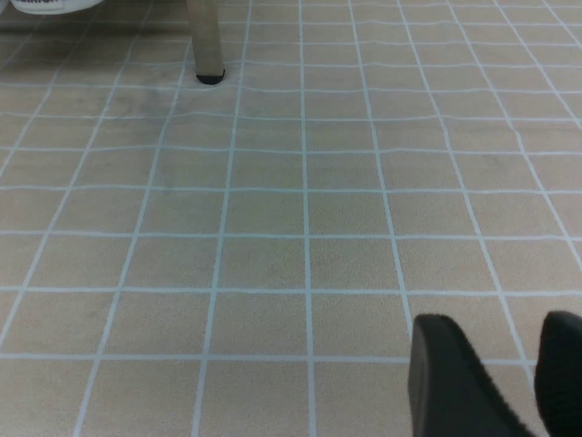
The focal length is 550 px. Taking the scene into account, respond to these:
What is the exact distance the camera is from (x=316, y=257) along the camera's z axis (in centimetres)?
29.8

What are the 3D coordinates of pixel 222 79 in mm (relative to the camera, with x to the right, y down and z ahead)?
(-54, -109, 431)

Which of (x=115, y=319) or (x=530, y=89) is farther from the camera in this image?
(x=530, y=89)

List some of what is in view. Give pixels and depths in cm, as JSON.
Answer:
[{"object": "shelf leg", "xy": [204, 36], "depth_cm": 40.3}]

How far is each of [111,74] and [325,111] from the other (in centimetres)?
17.5

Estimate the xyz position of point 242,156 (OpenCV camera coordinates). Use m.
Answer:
(-0.032, -0.041, 0.360)

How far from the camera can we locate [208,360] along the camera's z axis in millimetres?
252

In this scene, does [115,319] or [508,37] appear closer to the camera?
[115,319]

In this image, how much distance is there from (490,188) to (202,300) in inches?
7.38

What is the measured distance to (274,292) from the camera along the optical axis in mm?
281

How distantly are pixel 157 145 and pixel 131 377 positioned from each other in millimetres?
173

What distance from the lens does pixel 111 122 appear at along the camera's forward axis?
0.386 m

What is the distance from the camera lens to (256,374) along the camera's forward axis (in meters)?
0.247

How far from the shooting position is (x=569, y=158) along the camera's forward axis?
363 millimetres

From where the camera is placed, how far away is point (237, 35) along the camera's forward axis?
0.484 metres

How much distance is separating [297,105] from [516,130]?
152mm

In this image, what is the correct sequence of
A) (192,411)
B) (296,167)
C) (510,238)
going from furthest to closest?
(296,167)
(510,238)
(192,411)

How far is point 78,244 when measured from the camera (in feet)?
0.988
